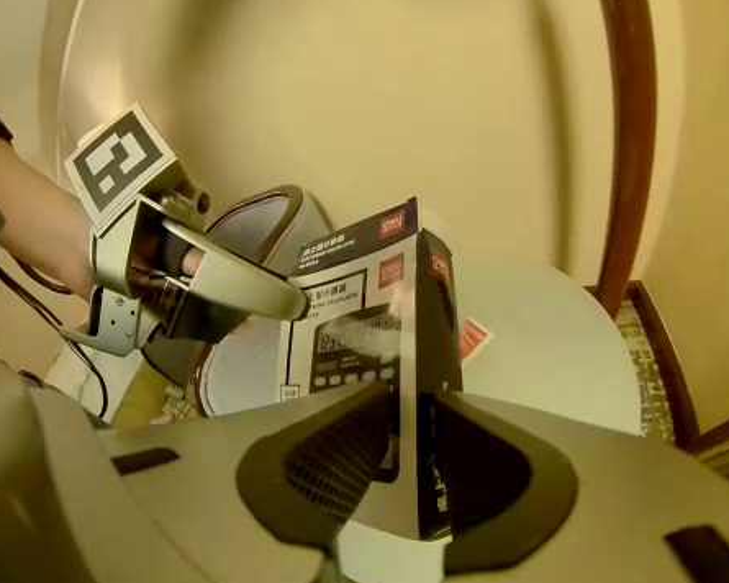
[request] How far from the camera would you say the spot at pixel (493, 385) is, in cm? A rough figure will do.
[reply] Roughly 26 cm.
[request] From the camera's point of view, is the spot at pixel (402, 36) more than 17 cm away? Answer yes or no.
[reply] Yes.
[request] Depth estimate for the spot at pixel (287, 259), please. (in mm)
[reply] 557 mm.
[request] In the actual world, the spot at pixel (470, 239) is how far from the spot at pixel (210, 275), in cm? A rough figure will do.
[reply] 74 cm or so.
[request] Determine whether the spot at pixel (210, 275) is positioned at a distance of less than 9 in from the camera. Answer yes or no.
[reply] Yes.
